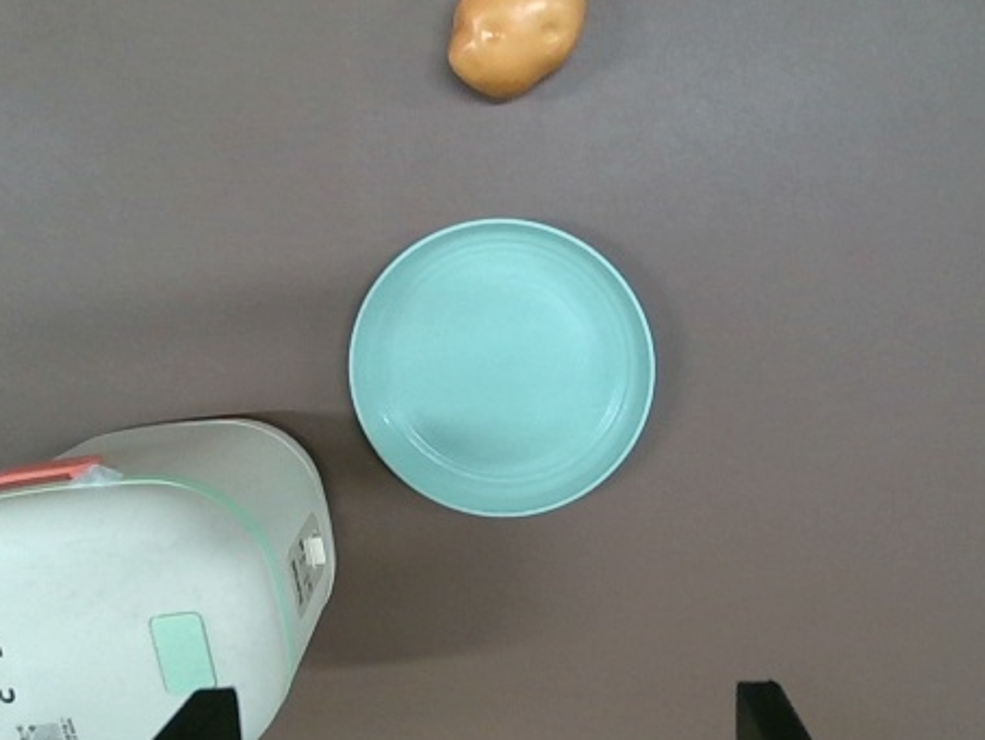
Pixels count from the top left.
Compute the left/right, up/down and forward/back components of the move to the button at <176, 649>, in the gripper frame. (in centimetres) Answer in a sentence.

Move 17.8 centimeters to the left, 11.0 centimeters down and 24.7 centimeters forward.

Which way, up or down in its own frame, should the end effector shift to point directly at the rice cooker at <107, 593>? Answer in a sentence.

Shift down.

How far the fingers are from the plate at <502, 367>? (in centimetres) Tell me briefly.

My estimate: 41.9 centimeters.

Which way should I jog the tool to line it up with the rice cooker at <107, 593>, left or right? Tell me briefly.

My answer: left.

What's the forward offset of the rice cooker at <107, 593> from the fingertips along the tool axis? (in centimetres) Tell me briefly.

Around 24.4 centimeters forward.

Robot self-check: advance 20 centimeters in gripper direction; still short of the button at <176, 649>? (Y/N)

Y

